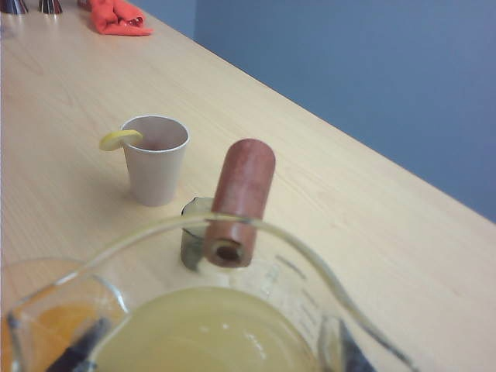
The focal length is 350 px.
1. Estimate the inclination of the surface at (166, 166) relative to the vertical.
roughly 8°
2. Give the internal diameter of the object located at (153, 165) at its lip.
roughly 68 mm
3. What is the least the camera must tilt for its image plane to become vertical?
roughly 40°
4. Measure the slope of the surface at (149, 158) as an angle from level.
roughly 81°
